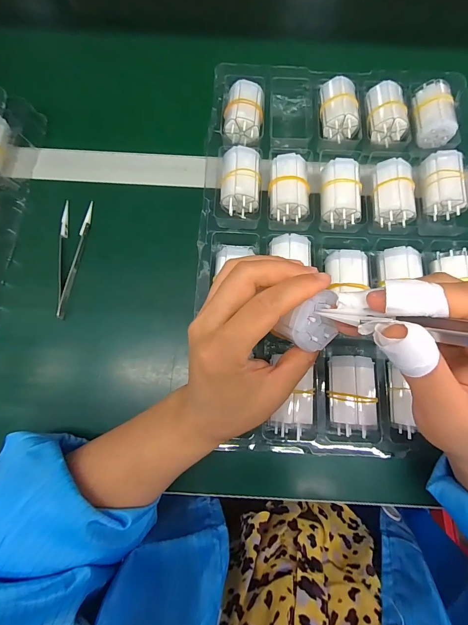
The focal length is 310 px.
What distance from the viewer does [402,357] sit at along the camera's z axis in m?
0.14

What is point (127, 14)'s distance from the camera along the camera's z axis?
3.506 ft

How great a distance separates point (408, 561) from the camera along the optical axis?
0.25 m

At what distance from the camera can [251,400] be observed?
0.610ft

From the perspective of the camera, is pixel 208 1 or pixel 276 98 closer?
pixel 276 98

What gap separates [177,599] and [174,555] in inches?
1.35

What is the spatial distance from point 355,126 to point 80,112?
123.9 centimetres

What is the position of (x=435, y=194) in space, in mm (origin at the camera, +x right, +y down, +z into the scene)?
(201, -119, 289)

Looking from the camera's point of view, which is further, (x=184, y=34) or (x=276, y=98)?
(x=184, y=34)

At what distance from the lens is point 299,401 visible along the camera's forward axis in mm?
251

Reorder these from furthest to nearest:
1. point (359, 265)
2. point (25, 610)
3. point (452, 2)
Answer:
point (452, 2)
point (359, 265)
point (25, 610)

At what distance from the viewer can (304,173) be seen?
0.30 meters

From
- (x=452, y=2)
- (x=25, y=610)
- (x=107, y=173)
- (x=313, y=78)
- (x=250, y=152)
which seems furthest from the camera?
(x=452, y=2)

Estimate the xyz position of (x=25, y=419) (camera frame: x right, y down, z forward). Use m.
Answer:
(-0.238, 0.122, 0.386)

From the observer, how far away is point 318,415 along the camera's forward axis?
26.3 centimetres

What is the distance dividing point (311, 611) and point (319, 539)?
0.06m

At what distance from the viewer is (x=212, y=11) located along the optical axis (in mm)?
1106

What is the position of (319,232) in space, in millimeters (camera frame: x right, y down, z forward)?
(93, -86, 319)

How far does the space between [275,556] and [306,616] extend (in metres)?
0.04

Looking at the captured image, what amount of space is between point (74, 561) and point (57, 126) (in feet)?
4.30

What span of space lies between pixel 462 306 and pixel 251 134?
285mm

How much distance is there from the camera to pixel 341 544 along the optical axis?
0.27 metres
